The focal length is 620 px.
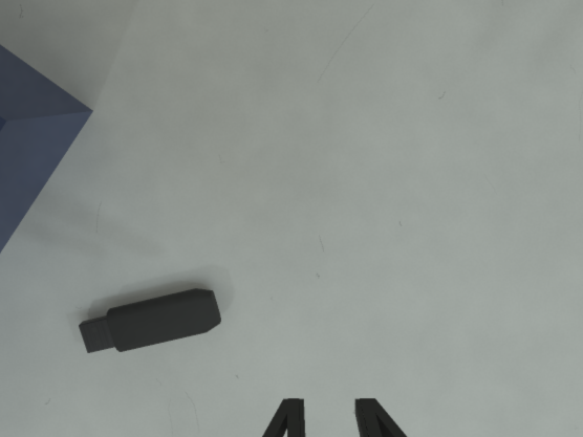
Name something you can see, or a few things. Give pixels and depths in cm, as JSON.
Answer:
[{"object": "plug", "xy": [152, 321], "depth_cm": 23.4}]

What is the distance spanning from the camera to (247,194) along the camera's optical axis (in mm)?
231

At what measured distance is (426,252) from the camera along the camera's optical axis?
0.233 meters

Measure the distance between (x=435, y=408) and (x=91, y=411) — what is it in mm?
139

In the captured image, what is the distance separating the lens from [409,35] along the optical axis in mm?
217

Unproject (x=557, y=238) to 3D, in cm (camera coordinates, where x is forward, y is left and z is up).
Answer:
(23.1, -9.9, -0.7)

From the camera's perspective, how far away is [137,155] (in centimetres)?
22.9

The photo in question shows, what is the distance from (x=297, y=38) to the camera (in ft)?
0.715

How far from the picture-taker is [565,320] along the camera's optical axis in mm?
237

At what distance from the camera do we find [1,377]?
0.249 m

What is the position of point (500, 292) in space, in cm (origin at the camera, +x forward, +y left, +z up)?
(23.6, -8.0, -2.8)

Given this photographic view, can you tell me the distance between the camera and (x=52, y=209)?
23.4 centimetres

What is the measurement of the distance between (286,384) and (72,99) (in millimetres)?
136

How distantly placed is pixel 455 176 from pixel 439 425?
0.101m

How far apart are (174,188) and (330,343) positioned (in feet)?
0.280
